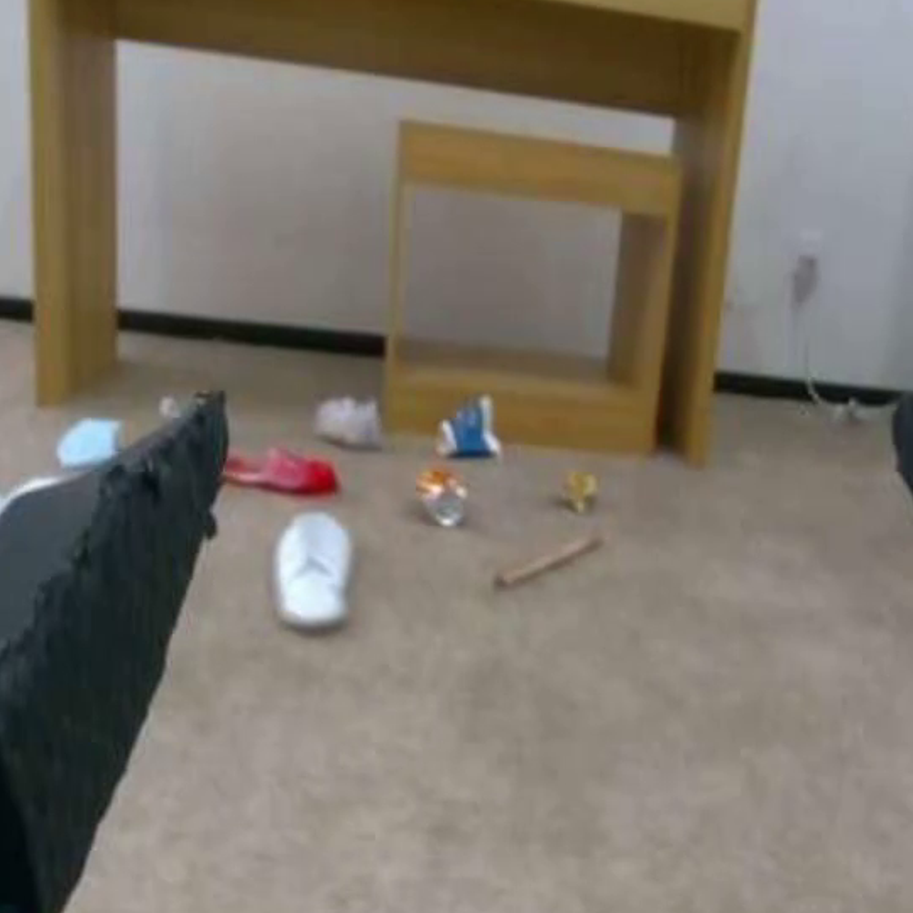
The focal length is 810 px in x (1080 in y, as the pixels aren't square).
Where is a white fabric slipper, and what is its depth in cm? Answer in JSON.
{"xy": [313, 546], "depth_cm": 110.7}
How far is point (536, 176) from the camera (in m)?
1.62
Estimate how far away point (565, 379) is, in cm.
183.2
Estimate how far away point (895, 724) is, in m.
0.95
